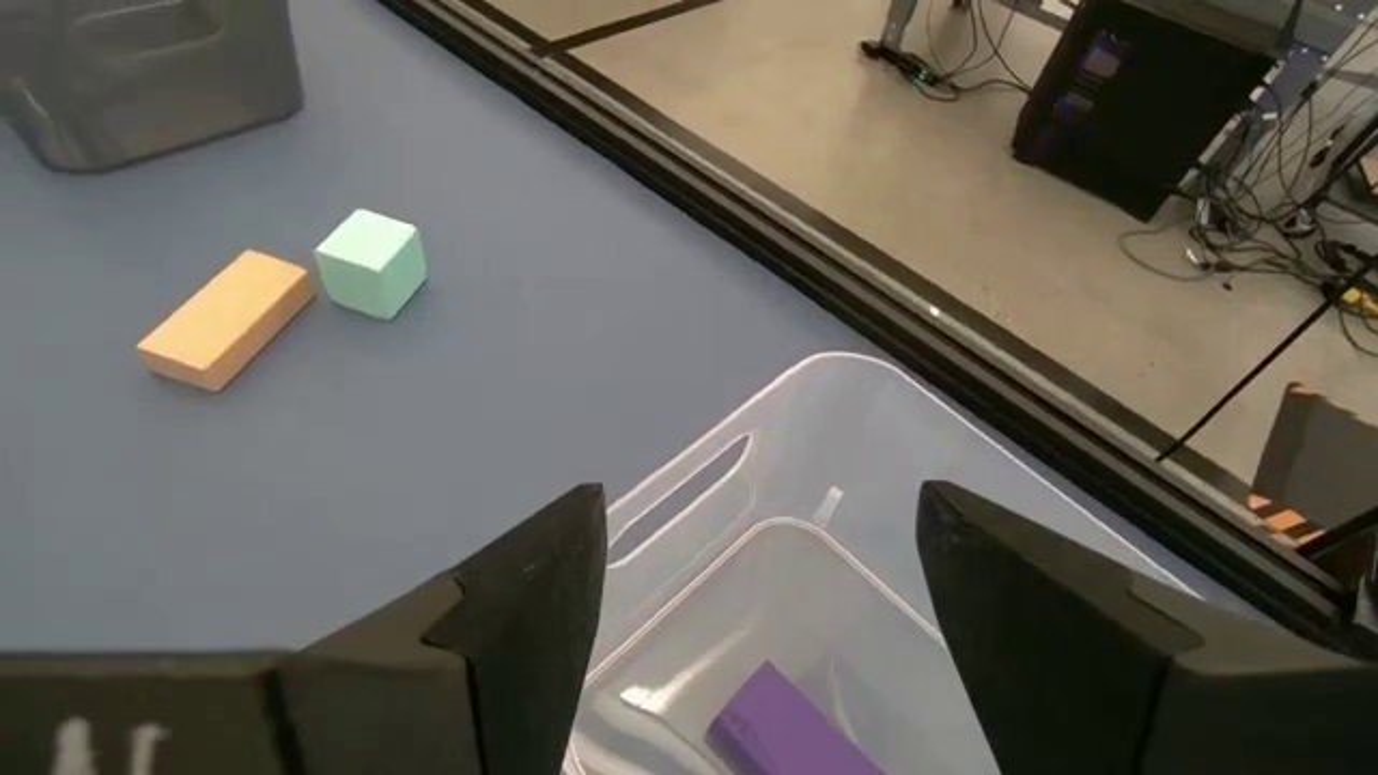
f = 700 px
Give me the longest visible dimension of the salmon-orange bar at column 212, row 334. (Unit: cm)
~6.2 cm

